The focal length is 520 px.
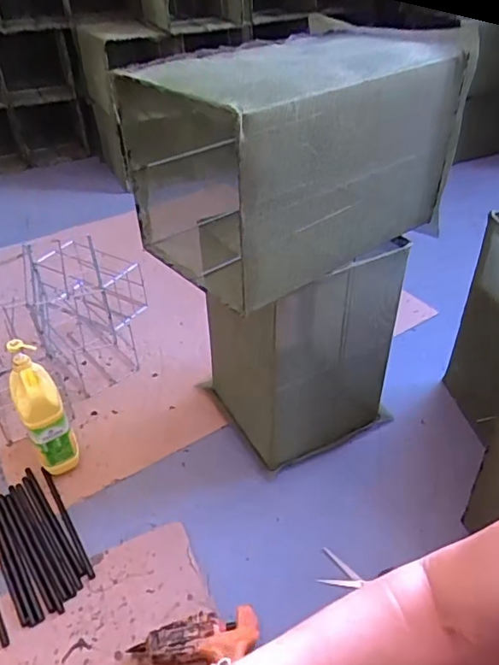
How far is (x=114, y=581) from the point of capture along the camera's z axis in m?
0.835

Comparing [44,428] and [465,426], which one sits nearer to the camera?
[44,428]

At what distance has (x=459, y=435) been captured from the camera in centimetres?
108.3

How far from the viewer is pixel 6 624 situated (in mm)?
793

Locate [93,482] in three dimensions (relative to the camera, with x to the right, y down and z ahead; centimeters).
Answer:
(-29.6, 28.5, 98.8)

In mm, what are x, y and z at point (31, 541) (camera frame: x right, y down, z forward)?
(-377, 361, 899)

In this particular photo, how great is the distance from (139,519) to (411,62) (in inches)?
32.77

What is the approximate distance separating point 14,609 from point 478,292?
981 mm

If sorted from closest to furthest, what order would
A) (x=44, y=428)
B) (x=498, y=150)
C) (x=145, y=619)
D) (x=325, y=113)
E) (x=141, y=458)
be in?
(x=325, y=113) → (x=145, y=619) → (x=44, y=428) → (x=141, y=458) → (x=498, y=150)

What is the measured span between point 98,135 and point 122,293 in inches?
44.11

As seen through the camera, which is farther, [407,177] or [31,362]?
[31,362]

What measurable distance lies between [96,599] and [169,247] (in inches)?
22.48

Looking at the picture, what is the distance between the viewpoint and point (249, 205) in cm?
61.4

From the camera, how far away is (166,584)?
2.727 ft

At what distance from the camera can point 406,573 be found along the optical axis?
16.00 inches

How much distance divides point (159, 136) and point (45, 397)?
471 millimetres

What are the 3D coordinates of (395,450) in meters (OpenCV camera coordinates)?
(0.292, 0.235, 1.042)

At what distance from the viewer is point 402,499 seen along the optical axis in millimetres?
961

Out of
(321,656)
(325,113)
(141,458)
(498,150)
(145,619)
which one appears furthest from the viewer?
(498,150)

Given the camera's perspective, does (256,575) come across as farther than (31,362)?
No

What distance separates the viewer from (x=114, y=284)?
1.374 meters

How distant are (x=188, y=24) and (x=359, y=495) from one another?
4.729 ft

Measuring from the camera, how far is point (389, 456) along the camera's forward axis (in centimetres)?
103.1
